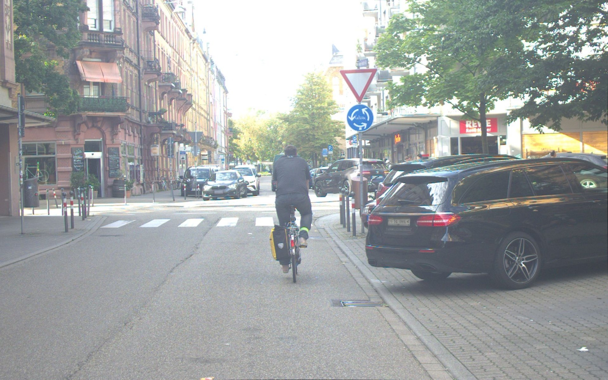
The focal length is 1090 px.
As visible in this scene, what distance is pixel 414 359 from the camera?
8.70 m

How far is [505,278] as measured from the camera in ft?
40.9

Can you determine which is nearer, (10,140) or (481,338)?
(481,338)

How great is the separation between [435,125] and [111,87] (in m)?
17.4

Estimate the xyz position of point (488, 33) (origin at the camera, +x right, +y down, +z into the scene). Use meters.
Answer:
(3.92, -3.20, 22.83)

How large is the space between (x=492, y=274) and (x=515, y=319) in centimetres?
190

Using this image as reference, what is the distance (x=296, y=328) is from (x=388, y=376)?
2.45 meters

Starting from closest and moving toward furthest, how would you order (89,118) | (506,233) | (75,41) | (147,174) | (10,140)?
1. (506,233)
2. (10,140)
3. (75,41)
4. (89,118)
5. (147,174)

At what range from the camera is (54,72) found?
50.6 meters

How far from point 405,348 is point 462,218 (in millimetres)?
3285

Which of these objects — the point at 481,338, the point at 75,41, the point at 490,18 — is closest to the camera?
the point at 481,338

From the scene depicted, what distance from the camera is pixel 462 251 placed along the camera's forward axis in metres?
12.2

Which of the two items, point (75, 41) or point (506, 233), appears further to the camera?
point (75, 41)

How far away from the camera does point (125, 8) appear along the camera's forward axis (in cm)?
5785

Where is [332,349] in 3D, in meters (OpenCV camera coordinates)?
(0.26, 1.36, 9.08)

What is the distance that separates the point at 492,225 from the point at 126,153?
4811 cm

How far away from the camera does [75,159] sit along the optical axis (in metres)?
56.7

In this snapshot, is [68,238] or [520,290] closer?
[520,290]

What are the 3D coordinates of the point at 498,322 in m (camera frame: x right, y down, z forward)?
(1.89, 1.30, 10.41)

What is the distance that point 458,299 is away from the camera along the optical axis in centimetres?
1230

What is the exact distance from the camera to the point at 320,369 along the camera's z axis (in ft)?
27.1

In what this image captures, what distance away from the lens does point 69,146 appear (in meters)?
56.7

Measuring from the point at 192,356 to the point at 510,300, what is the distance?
14.3ft
